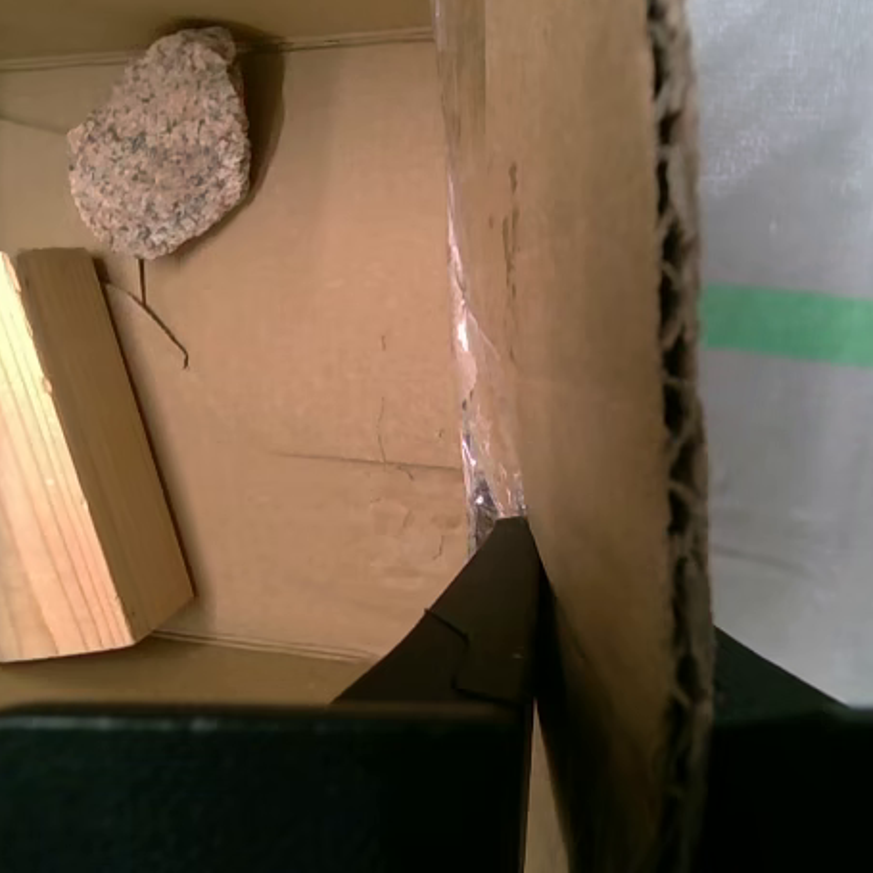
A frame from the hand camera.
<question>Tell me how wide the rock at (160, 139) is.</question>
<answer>54 mm</answer>
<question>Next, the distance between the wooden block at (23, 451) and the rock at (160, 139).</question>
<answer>98 mm</answer>
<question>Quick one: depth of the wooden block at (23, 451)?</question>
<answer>215 mm</answer>
